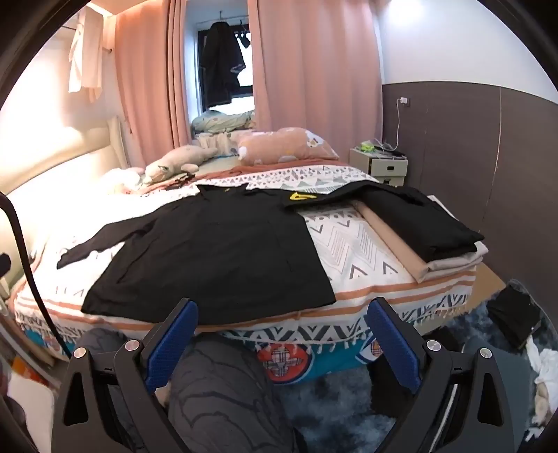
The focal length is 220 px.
### Tell me the distance from the viewpoint to the surface at (x=241, y=305).
A: 381 mm
B: 599 mm
A

### what is distance between the surface at (x=123, y=185) and the surface at (x=170, y=263)
A: 2362 mm
B: 1229 mm
B

### Is it more than 830 mm from the camera to the surface at (x=170, y=263)?
A: No
B: Yes
A

### Distance between the surface at (x=273, y=128) and the surface at (x=190, y=359) please
A: 3353 mm
B: 1091 mm
C: 1912 mm
D: 622 mm
C

### How far are the surface at (x=238, y=290) and the surface at (x=319, y=90) from each other?
A: 296 mm
B: 1040 mm
C: 555 mm
D: 1949 mm
D

### Checking: how far is the surface at (x=190, y=359) from my camera right now?
A: 570 mm
B: 1101 mm
C: 295 mm
C

### Can you tell how far the surface at (x=238, y=290) is from the camera?
A: 659 mm
B: 404 mm
C: 1076 mm
B

